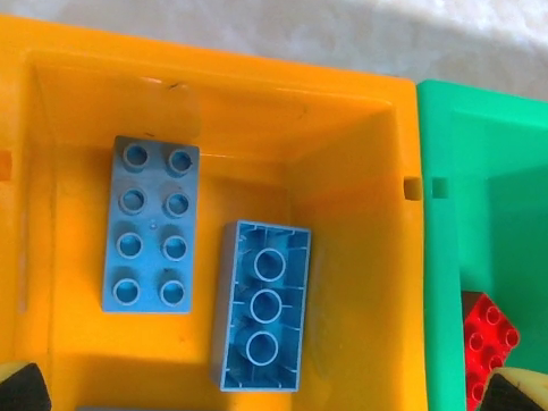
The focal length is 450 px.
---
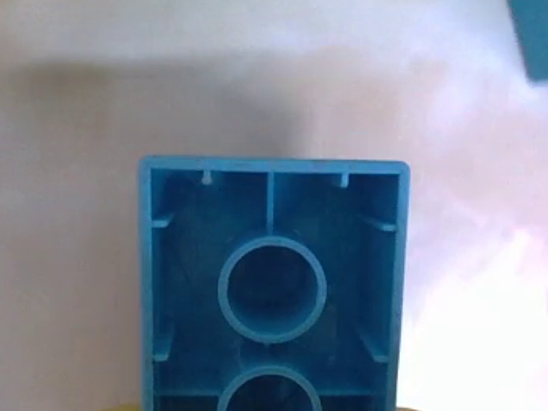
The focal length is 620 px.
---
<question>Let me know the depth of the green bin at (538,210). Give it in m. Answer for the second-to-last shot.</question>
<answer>0.222</answer>
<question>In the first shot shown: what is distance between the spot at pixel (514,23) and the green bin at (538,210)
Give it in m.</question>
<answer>0.129</answer>
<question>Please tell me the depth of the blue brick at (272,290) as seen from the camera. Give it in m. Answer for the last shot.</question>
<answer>0.085</answer>
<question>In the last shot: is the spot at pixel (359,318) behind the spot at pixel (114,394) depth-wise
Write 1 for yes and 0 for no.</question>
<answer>0</answer>
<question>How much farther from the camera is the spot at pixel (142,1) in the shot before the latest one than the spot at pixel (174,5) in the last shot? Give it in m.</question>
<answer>0.094</answer>
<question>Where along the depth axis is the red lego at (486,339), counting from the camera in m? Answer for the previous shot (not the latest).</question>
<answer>0.210</answer>
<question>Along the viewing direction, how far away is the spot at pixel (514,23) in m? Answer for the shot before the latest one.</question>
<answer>0.280</answer>
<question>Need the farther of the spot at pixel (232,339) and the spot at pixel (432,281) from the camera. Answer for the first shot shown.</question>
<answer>spot at pixel (232,339)</answer>
